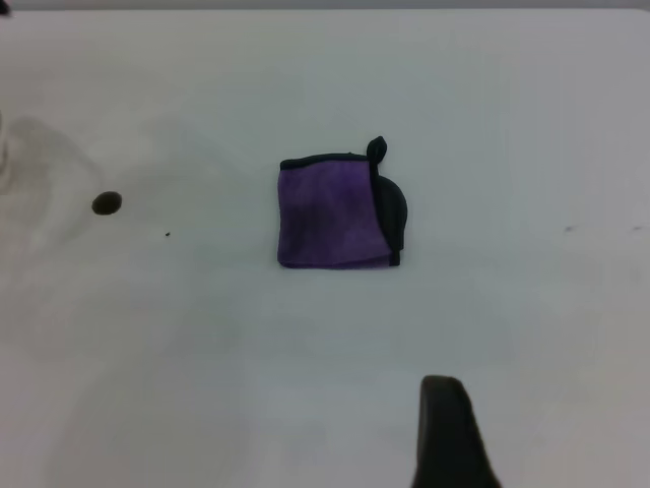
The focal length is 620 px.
Drawing a vertical divider line midway between the purple rag at column 341, row 210 and the stain at column 107, row 203, which side of it is the purple rag at column 341, row 210 on, left or right?
A: left
B: right
B
With the camera looking straight north, which compass direction, east or west, leads from the purple rag at column 341, row 210 toward the stain at column 107, row 203?
A: west
B: east
A
